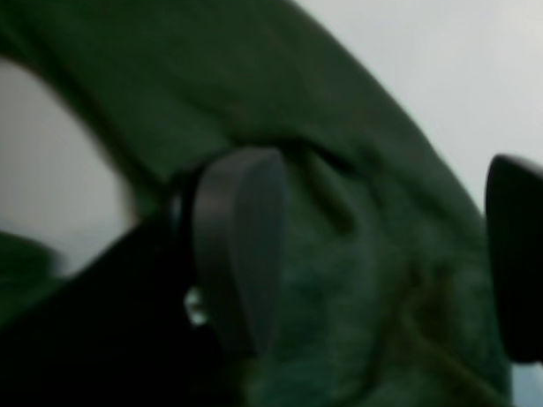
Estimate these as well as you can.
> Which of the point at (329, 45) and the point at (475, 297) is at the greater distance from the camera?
The point at (329, 45), by depth.
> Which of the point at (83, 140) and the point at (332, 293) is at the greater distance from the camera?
The point at (83, 140), by depth.
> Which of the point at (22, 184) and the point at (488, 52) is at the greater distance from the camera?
The point at (22, 184), by depth.
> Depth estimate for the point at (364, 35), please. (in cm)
I'd estimate 20.9 centimeters.
